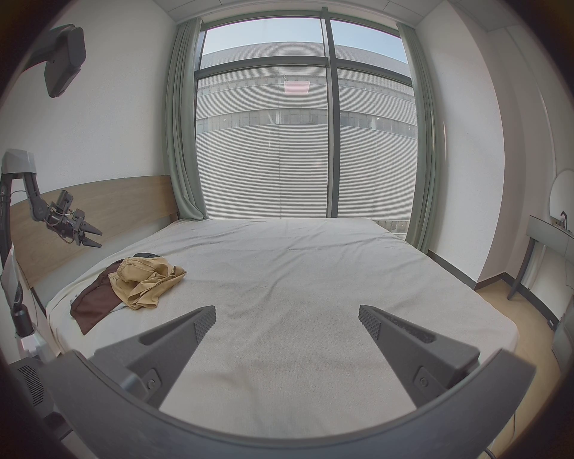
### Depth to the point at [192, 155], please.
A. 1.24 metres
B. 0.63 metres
A. 1.24 metres

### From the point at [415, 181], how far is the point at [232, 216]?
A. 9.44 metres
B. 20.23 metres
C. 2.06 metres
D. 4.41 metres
C. 2.06 metres

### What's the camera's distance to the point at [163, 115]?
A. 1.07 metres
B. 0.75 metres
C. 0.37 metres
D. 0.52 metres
A. 1.07 metres

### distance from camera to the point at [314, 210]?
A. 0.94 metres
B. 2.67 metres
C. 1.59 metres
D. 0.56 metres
C. 1.59 metres

